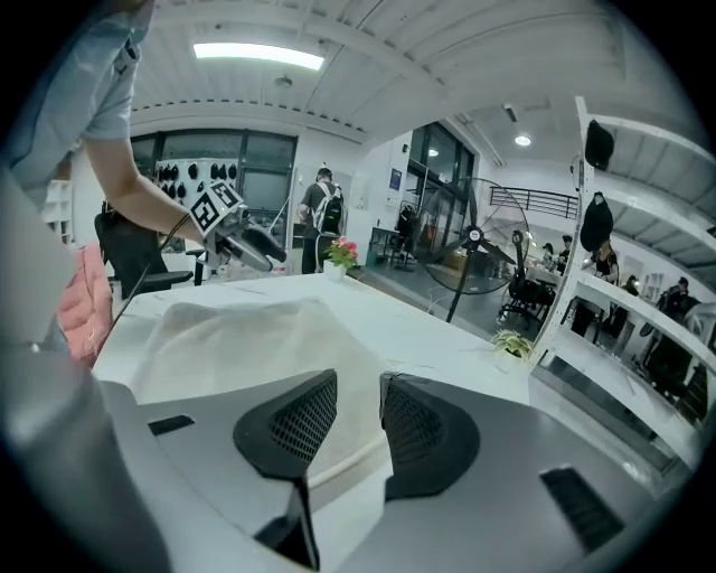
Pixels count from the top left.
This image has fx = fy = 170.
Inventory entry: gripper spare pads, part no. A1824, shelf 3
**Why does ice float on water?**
Ice is less dense than liquid water because its molecules spread out as it freezes.

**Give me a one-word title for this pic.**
Workshop

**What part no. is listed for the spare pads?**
A1824

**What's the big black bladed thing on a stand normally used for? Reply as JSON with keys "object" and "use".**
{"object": "fan", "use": "moving air to cool a room"}

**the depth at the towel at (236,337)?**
0.24 meters.

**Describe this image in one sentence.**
A fisheye wrist-camera view shows gripper jaws over a white table with a pale cloth on it, a person at the left holding another gripper, and a busy workspace behind.

